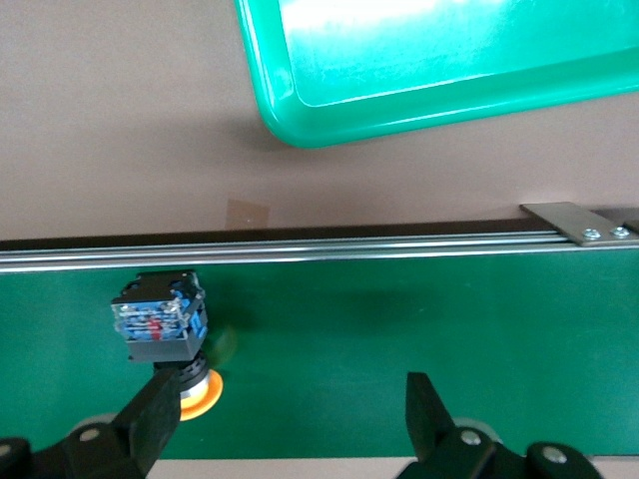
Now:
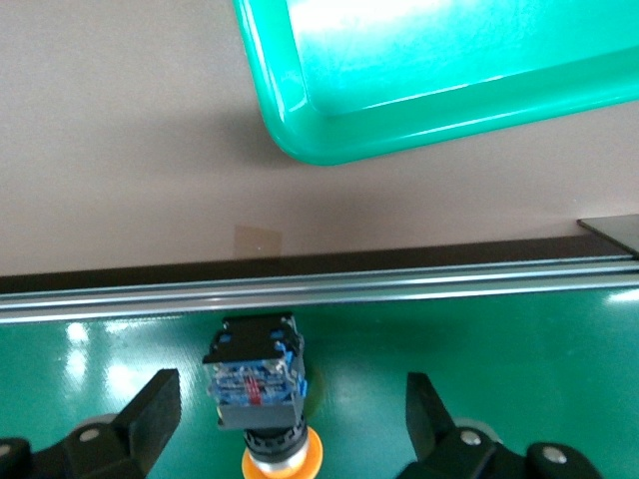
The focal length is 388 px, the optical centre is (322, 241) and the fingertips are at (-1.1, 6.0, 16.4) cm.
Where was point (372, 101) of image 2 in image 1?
[350, 95]
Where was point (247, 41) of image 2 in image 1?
[245, 39]
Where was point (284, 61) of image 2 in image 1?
[276, 58]
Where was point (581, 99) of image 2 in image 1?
[522, 101]
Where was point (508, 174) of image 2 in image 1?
[462, 162]
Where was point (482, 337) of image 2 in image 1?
[432, 295]
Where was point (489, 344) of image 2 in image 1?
[438, 301]
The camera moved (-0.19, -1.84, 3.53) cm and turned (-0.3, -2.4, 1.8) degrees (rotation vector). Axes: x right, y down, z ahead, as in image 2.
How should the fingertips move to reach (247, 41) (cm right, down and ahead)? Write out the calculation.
In image 1: (245, 39)
Lens distortion: small
With the camera's turn undone = (245, 39) rotated by (0.3, 2.4, -1.8) degrees = (255, 40)
Parallax in x = 255 - 247 = 8 px, too small to triangulate
Estimated depth ≈ 17.3 cm
Right of the camera = (x - centre x) × depth / focal length = (247 - 322) × 17.3 / 388 = -3.3 cm
Down from the camera = (y - centre y) × depth / focal length = (41 - 241) × 17.3 / 388 = -8.9 cm
From the fingertips = (right, down, depth) - fingertips = (-3.3, -8.9, 17.3) - (-1.1, 6.0, 16.4) = (-2.2, -14.9, 0.9) cm
Between the fingers? no
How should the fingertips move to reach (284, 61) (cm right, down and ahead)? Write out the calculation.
In image 1: (276, 58)
Lens distortion: small
With the camera's turn undone = (276, 58) rotated by (0.3, 2.4, -1.8) degrees = (287, 58)
Parallax in x = 287 - 284 = 3 px, too small to triangulate
Estimated depth ≈ 18.5 cm
Right of the camera = (x - centre x) × depth / focal length = (284 - 322) × 18.5 / 388 = -1.8 cm
Down from the camera = (y - centre y) × depth / focal length = (61 - 241) × 18.5 / 388 = -8.6 cm
From the fingertips = (right, down, depth) - fingertips = (-1.8, -8.6, 18.5) - (-1.1, 6.0, 16.4) = (-0.7, -14.6, 2.1) cm
Between the fingers? no
